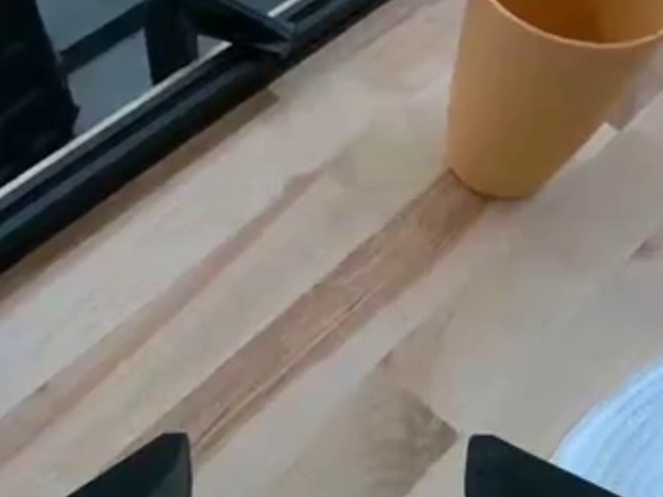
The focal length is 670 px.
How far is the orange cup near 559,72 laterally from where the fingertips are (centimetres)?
right: 10.6 cm
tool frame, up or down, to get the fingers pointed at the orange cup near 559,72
up
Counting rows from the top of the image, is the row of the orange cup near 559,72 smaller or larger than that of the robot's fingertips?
smaller
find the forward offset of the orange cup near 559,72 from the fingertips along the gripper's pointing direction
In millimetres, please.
around 190 mm
